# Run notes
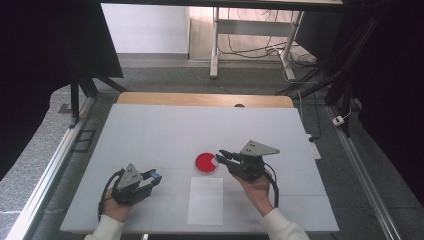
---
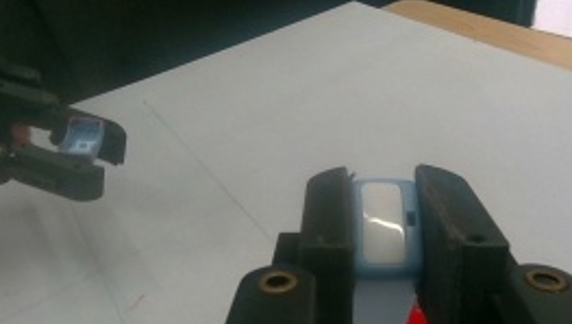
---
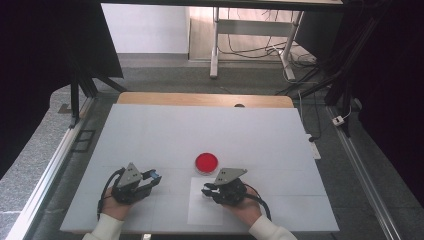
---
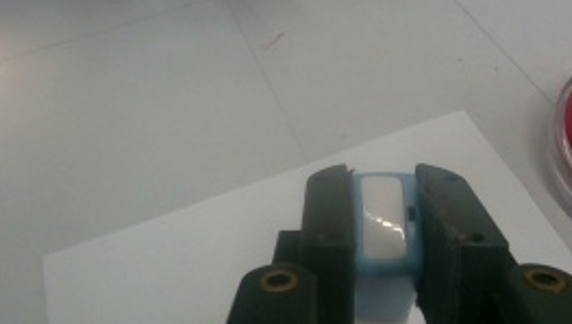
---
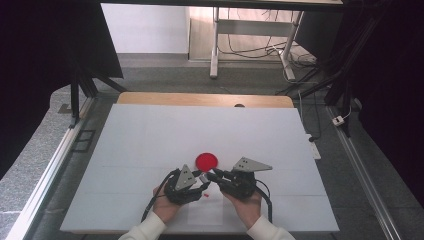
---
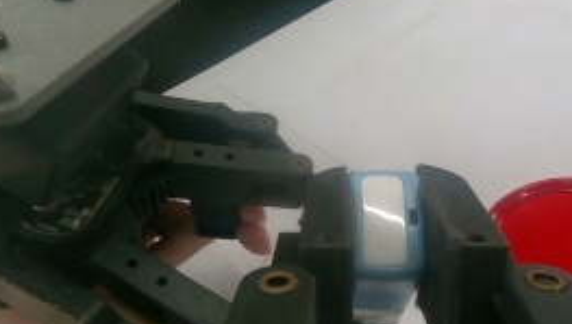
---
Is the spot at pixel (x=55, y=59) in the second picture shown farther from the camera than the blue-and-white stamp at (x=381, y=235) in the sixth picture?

yes

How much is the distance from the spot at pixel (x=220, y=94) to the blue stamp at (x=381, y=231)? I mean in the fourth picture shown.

around 116 mm

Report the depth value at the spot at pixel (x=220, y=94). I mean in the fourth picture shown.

around 188 mm

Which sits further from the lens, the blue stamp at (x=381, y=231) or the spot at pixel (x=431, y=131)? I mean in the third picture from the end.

the spot at pixel (x=431, y=131)

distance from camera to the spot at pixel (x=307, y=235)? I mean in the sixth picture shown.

around 77 mm

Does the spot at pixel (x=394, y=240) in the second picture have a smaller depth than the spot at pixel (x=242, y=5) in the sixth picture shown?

yes

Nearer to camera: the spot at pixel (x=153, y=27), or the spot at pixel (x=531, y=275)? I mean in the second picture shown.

the spot at pixel (x=531, y=275)

